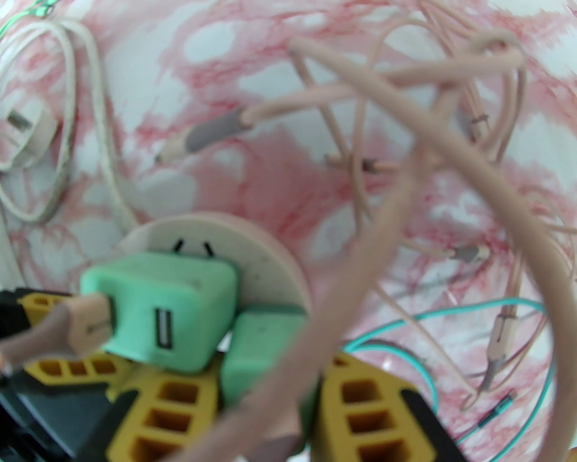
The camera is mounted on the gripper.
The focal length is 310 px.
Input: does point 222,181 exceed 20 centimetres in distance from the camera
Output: no
